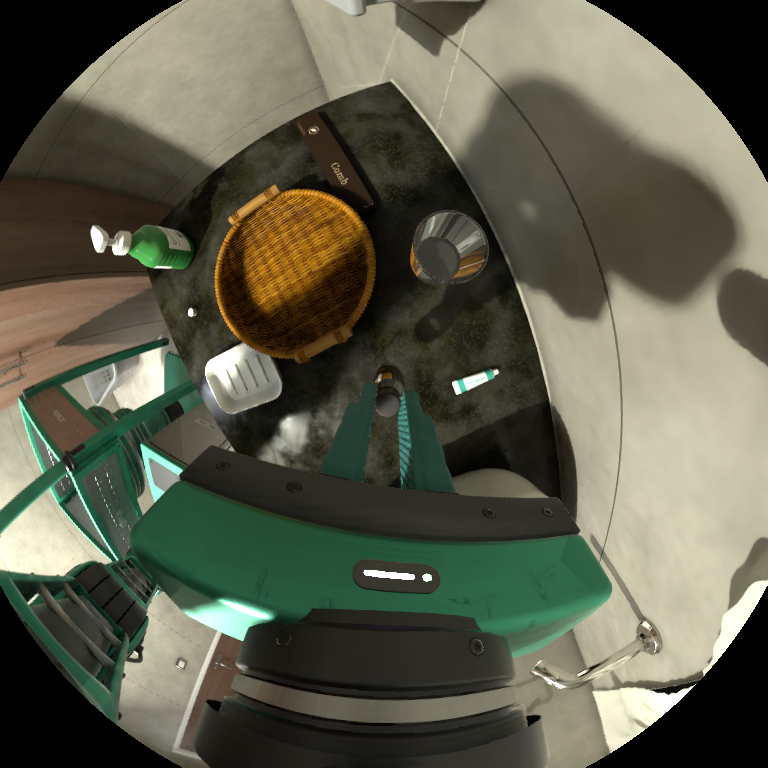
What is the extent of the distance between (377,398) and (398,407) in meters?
0.018

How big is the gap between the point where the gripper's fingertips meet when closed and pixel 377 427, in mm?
171

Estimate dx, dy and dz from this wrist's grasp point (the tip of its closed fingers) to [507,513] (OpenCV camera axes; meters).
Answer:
(0.036, 0.028, -0.139)

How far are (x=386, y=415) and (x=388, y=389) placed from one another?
0.021 m

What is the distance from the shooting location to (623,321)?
14.1 cm

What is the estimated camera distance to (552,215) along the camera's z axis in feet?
0.534

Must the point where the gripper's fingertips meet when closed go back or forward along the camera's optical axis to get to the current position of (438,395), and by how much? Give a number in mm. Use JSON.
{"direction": "forward", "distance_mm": 146}

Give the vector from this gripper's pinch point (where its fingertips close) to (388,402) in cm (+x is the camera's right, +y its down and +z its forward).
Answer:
(0.0, 0.1, -0.6)

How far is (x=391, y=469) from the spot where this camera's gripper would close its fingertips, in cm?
22.1

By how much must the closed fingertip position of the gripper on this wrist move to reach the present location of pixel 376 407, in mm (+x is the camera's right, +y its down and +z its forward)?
(-9, 5, -5)

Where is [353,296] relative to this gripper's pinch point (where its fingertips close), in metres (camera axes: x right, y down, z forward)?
(-0.041, -0.122, 0.104)

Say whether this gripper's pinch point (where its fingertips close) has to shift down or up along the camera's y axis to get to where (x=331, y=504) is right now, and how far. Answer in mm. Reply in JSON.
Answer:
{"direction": "down", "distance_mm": 19}

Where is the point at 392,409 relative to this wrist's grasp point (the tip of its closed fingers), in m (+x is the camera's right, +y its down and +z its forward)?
(0.003, 0.007, -0.005)

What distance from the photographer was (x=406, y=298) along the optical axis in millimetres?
315

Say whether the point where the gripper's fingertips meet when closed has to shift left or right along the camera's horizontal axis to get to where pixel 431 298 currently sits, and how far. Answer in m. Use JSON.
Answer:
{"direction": "right", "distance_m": 0.057}

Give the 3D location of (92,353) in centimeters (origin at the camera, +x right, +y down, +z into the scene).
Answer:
(-122.8, -12.8, 59.5)

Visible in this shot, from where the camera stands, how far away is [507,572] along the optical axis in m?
0.047

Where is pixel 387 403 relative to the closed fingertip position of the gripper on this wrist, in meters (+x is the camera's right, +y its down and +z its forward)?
(-0.001, 0.002, -0.006)

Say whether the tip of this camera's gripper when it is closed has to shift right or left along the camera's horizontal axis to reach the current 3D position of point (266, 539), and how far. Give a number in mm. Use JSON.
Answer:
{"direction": "left", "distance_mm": 30}

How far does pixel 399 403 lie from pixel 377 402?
0.056 ft
